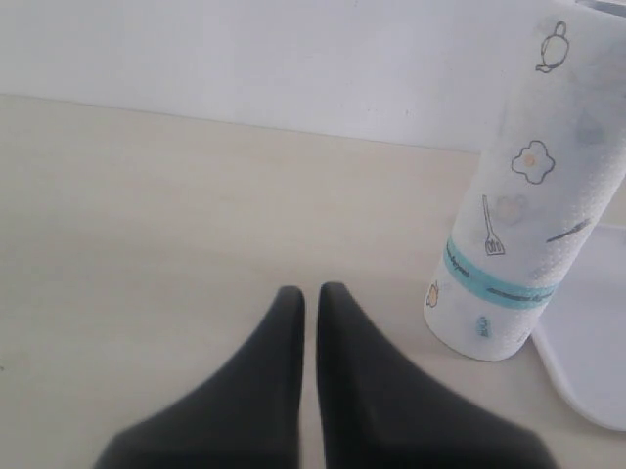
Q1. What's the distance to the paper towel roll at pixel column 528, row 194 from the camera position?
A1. 11.2 inches

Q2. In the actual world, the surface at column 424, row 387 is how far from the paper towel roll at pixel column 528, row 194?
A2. 9.4 inches

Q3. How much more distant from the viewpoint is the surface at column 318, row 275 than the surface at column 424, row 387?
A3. 13.4 inches

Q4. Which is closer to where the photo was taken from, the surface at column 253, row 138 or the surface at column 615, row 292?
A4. the surface at column 615, row 292

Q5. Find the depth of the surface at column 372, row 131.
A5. 26.8 inches

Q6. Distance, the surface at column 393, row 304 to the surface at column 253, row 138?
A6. 13.2 inches

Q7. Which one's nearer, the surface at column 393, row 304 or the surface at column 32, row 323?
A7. the surface at column 32, row 323

